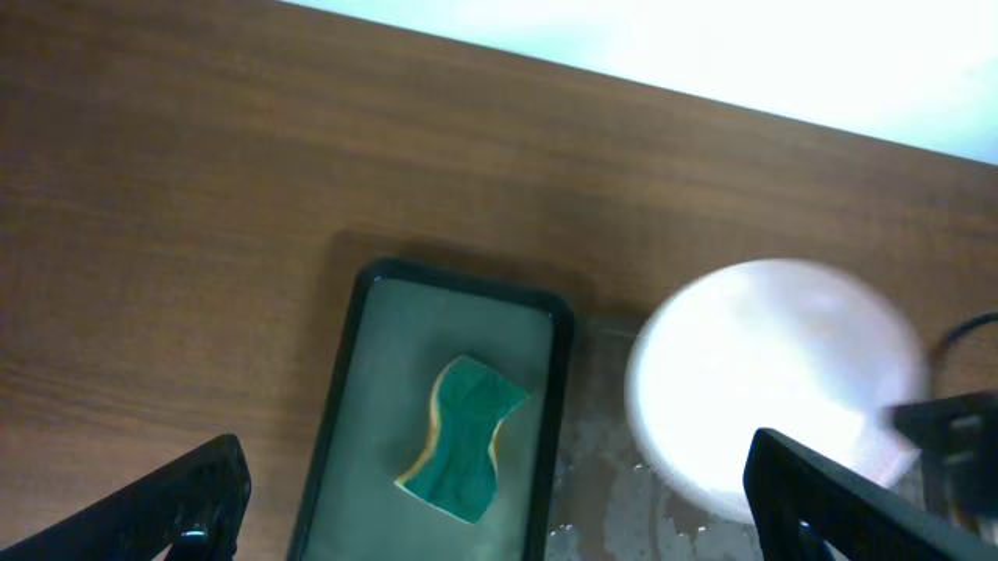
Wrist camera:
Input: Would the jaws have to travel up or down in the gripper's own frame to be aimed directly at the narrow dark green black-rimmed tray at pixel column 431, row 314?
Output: down
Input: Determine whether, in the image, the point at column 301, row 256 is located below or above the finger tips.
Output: above
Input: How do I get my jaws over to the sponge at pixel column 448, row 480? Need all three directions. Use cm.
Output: left: 4.0, down: 23.7 and forward: 21.1
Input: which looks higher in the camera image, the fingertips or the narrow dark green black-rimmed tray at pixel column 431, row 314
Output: the narrow dark green black-rimmed tray at pixel column 431, row 314
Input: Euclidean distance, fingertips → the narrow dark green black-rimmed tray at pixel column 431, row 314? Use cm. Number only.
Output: 36.0
